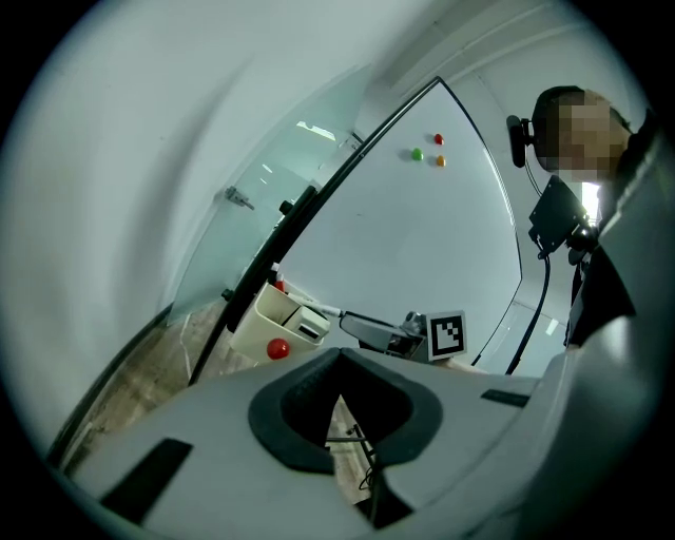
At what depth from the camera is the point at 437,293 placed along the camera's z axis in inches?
16.21

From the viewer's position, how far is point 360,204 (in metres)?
0.296

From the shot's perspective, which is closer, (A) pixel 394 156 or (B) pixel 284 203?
(B) pixel 284 203

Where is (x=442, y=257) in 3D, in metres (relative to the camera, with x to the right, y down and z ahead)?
(0.287, -0.028, 0.384)

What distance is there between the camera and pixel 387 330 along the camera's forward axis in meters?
0.213

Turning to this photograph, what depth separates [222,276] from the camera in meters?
1.248

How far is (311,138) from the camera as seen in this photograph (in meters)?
1.033

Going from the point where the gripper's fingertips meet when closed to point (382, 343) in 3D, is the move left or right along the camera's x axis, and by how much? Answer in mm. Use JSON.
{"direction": "right", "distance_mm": 58}

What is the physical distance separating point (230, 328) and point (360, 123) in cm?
211.0

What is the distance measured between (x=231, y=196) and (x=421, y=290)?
0.961 meters

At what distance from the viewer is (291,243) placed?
281 millimetres

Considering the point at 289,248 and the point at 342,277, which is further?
the point at 342,277

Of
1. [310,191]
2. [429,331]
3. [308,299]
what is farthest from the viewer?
[308,299]

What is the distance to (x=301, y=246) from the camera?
11.36 inches

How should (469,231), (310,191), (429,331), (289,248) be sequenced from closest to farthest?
(429,331) → (310,191) → (289,248) → (469,231)

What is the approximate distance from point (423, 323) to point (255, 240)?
5.299ft

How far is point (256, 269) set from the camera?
0.265m

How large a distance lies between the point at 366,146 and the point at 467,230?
14.87 inches

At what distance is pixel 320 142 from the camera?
117.2cm

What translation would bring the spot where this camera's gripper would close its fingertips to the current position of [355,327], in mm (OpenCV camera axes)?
(22, 37, 124)

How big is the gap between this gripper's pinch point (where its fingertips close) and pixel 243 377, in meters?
0.071

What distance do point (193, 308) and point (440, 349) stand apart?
158.1cm

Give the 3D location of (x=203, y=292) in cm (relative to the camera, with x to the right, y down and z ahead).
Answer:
(-107.5, 19.7, 106.3)

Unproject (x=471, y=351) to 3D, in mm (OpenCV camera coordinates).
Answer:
(688, 424, 608)

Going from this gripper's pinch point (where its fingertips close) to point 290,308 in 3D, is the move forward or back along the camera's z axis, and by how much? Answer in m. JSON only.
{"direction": "forward", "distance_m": 0.140}

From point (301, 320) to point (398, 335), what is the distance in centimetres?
13.9

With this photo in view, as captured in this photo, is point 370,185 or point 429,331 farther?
point 370,185
